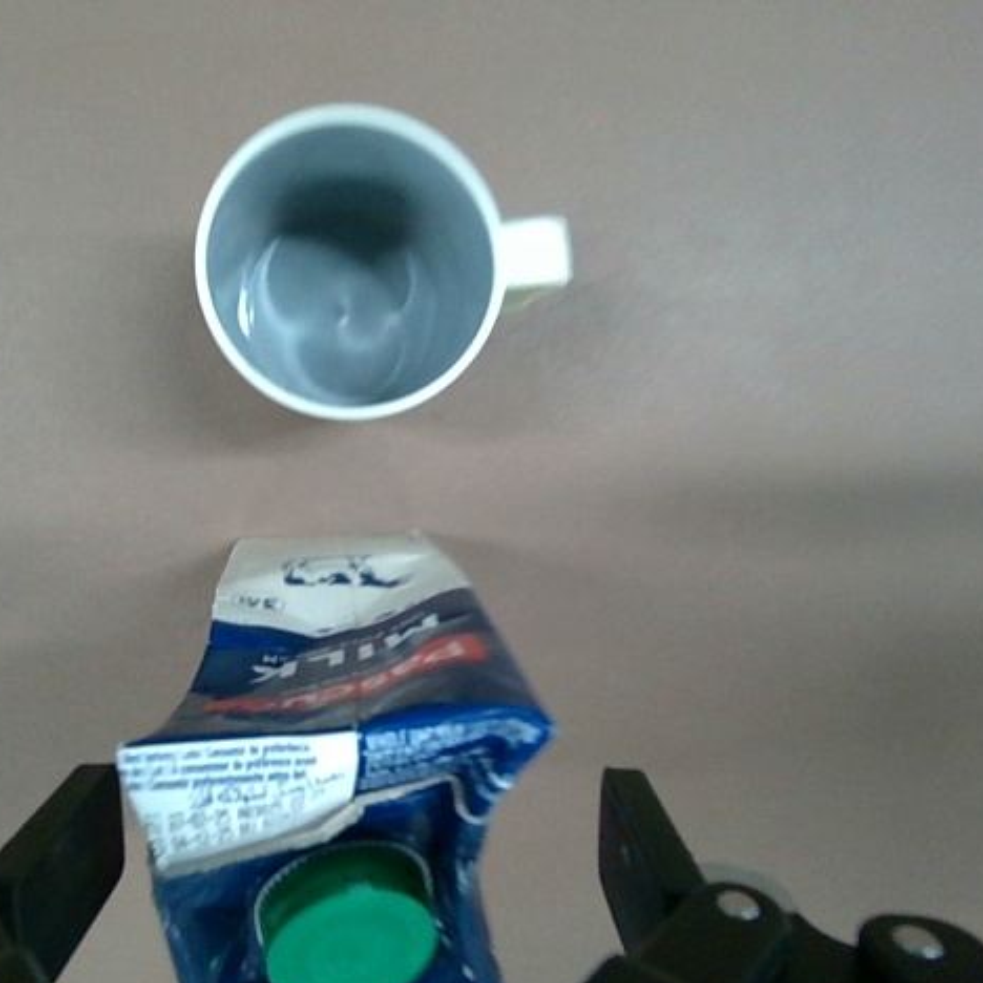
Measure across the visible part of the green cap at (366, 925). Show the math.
Real size ≈ 2.8 cm
Edge pixels: (262, 943), (431, 914)
Size in the image = √((431 − 262)² + (943 − 914)²) = 171 px
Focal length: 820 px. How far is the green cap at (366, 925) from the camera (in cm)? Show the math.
Depth = focal length × real size / size in the image = 820 × 2.8 / 171 = 13.4 cm
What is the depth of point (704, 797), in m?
0.348
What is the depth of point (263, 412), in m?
0.312
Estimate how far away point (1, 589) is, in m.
0.308
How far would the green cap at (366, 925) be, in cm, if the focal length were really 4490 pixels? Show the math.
Depth = focal length × real size / size in the image = 4490 × 2.8 / 171 = 73.5 cm
